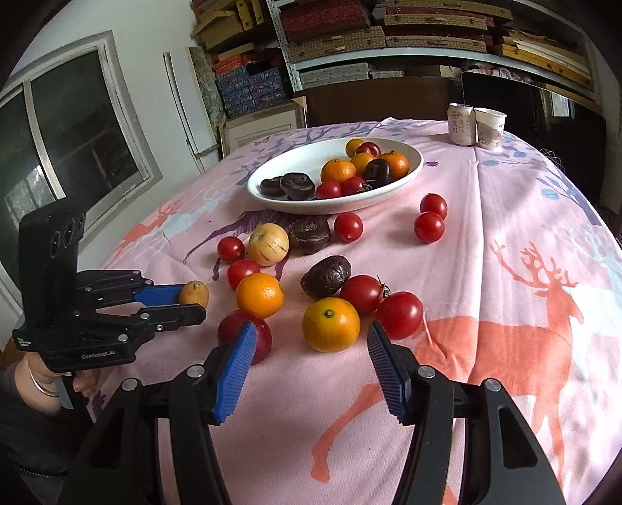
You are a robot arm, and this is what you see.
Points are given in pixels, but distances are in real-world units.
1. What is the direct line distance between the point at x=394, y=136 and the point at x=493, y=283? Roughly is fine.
18 inches
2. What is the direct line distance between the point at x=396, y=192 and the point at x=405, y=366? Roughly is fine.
8 inches
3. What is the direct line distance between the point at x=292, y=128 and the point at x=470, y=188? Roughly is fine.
49 inches
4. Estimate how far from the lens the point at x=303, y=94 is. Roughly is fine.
44 inches
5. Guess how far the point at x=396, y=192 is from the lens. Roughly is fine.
10 inches
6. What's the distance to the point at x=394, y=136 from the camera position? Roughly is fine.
19 inches
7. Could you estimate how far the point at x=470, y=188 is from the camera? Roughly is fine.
10 inches
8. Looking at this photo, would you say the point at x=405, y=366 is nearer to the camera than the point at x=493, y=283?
yes
